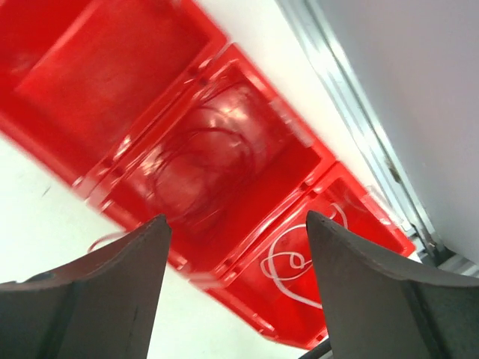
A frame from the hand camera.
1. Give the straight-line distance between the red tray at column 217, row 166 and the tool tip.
15.1 centimetres
